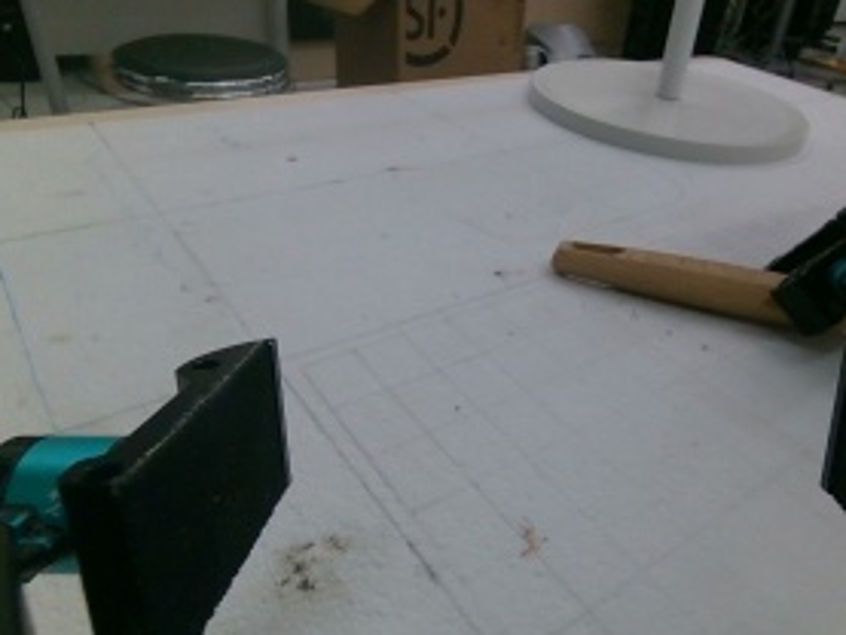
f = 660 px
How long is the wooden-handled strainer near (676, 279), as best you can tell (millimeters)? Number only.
95
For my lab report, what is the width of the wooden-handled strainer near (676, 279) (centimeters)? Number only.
2.2
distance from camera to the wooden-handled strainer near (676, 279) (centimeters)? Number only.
28.1
